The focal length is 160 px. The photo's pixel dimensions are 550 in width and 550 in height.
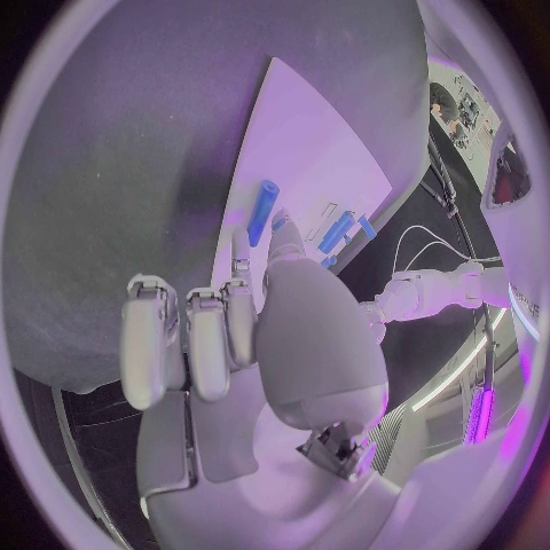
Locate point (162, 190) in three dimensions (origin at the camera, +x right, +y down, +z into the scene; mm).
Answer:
(-63, -39, 73)

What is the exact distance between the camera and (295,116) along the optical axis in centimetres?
7.9

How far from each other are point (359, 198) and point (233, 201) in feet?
0.69

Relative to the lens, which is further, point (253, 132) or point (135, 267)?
point (135, 267)

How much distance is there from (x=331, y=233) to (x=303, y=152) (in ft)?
0.39

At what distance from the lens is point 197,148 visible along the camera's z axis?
0.225ft

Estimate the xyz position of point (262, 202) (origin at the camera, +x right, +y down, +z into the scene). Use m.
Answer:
(-0.005, -0.042, 0.106)

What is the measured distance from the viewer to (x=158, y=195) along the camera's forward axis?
0.07 metres

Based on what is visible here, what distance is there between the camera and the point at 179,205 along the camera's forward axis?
88 millimetres

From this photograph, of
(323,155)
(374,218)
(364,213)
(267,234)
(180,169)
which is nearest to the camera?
(180,169)

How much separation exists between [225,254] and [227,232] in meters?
0.03

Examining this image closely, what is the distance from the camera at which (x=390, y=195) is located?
0.31 m

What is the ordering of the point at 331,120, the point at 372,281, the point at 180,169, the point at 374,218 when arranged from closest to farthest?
the point at 180,169
the point at 331,120
the point at 374,218
the point at 372,281

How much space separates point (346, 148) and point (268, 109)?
9.5cm

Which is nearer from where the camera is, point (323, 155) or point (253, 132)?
point (253, 132)

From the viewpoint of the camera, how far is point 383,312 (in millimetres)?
339

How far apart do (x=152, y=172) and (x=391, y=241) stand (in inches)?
33.39

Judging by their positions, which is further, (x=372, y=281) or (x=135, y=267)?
(x=372, y=281)

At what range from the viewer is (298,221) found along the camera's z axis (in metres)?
0.17

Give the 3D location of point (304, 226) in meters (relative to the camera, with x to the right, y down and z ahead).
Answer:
(0.043, -0.047, 0.183)

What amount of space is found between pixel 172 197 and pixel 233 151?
1.73 inches

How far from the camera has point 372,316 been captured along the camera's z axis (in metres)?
0.35

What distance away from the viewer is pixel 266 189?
0.10 m
